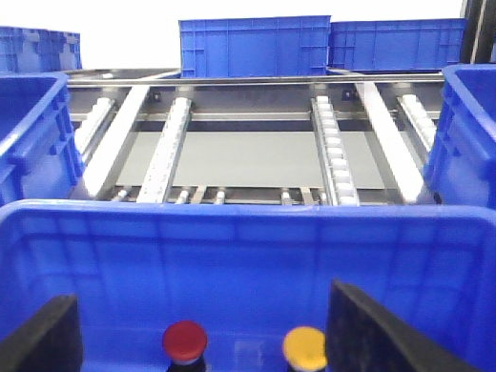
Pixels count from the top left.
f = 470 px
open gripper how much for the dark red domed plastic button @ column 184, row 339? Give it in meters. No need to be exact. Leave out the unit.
0.04
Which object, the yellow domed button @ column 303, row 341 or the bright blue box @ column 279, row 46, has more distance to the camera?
bright blue box
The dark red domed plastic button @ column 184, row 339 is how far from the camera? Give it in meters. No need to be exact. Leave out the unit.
0.40
